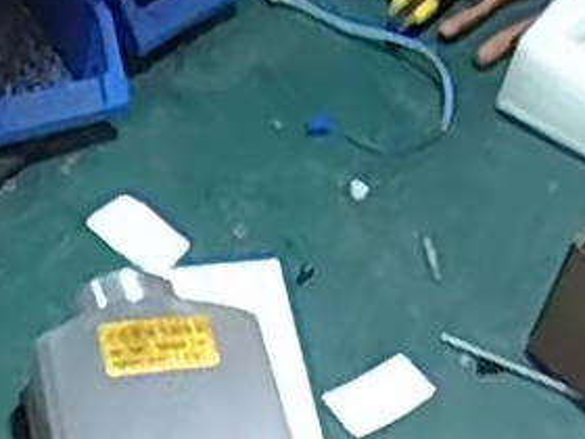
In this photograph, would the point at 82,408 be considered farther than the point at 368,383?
No

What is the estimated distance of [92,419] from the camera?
2.427ft

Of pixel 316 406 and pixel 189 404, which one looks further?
pixel 316 406

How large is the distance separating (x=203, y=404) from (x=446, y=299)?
0.22 metres

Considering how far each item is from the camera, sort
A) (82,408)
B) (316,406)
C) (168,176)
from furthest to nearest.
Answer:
(168,176), (316,406), (82,408)

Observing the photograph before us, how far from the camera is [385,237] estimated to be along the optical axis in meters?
0.95

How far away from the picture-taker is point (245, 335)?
0.81m

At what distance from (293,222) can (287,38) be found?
0.17 metres

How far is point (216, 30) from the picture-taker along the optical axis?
1058 millimetres

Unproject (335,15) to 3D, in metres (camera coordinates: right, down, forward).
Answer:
(0.032, -0.154, 1.085)

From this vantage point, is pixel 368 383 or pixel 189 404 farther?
pixel 368 383

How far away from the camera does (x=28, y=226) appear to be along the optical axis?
921 mm

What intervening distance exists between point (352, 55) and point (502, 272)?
22.4 centimetres

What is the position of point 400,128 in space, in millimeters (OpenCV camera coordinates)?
(76, -65, 1022)

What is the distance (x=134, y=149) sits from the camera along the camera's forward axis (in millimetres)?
982

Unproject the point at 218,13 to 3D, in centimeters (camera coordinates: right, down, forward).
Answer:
(-5.5, -15.2, 105.4)

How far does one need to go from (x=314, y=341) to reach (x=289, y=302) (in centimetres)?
3.1

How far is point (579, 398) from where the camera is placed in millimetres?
889

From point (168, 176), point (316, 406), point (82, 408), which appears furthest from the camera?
point (168, 176)

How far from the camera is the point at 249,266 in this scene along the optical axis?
35.85 inches

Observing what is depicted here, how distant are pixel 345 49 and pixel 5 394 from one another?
0.40 meters

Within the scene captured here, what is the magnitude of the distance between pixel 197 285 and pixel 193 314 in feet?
0.28

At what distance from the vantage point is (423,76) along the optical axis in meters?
1.06
